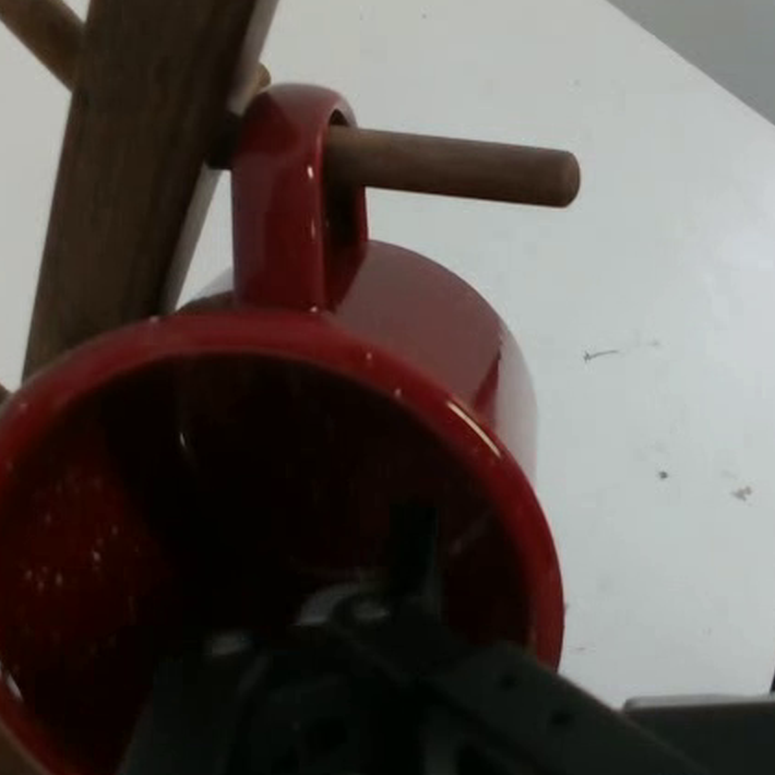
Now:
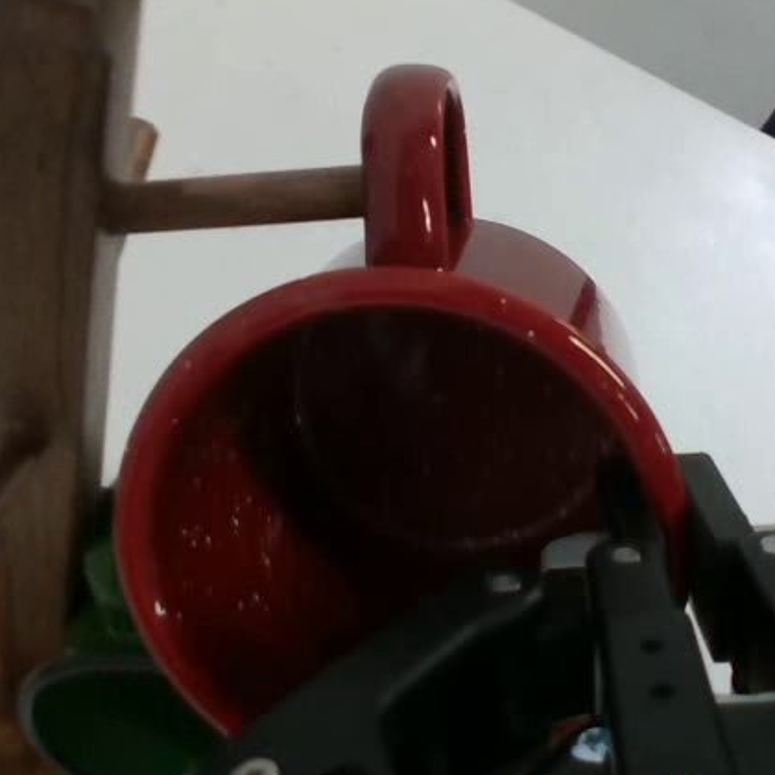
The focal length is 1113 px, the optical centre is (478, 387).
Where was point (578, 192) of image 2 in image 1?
[641, 195]
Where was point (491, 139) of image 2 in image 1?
[562, 129]
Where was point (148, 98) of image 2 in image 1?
hidden
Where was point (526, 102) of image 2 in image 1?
[600, 98]
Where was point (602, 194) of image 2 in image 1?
[664, 200]
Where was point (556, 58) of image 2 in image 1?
[633, 59]
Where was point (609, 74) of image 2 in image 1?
[683, 83]
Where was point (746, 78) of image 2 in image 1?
out of view
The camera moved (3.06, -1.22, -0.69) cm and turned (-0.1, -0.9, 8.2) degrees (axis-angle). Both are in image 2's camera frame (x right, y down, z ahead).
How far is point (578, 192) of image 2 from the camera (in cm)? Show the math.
Match in image 1: (641, 195)
Lens distortion: small
Corrected for the turn = (641, 195) rotated by (0.1, 0.9, -8.2) degrees = (630, 170)
Parallax in x = 630 - 578 = 52 px
Pixels from centre = 630 - 478 = 152 px
Depth = (focal length × move right - pixels from centre × move ahead) / parallax = (1113 × 3.06 - 152 × (-0.69)) / 52 = (3405.78 - (-104.88)) / 52 = 3510.66 / 52 = 67.5 cm
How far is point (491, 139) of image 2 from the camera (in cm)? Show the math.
Match in image 1: (562, 129)
Lens distortion: small
Corrected for the turn = (562, 129) rotated by (0.1, 0.9, -8.2) degrees = (542, 116)
Parallax in x = 542 - 491 = 51 px
Pixels from centre = 542 - 478 = 64 px
Depth = (focal length × move right - pixels from centre × move ahead) / parallax = (1113 × 3.06 - 64 × (-0.69)) / 51 = (3405.78 - (-44.16)) / 51 = 3449.94 / 51 = 67.6 cm
